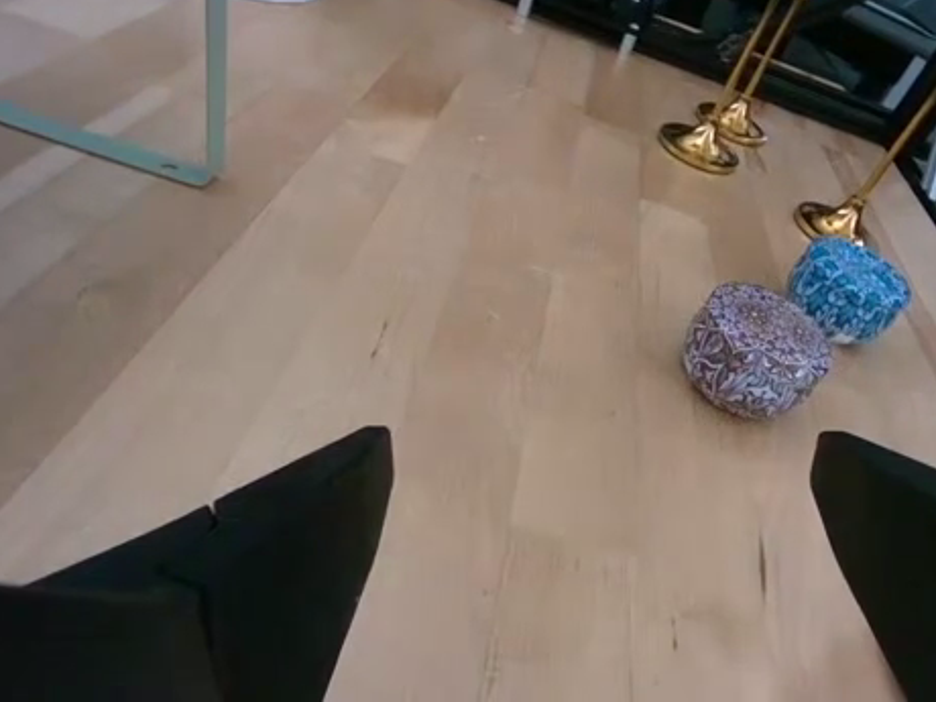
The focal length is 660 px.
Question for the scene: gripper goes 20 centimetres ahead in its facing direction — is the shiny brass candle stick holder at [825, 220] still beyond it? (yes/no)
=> Yes.
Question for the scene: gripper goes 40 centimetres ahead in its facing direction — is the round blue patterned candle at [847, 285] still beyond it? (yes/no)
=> No.
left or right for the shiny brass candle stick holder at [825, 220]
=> Right.
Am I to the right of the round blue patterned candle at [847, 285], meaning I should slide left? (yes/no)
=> No.
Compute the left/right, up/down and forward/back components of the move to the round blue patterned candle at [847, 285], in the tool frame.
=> 16.1 centimetres right, 4.0 centimetres down, 25.9 centimetres forward.
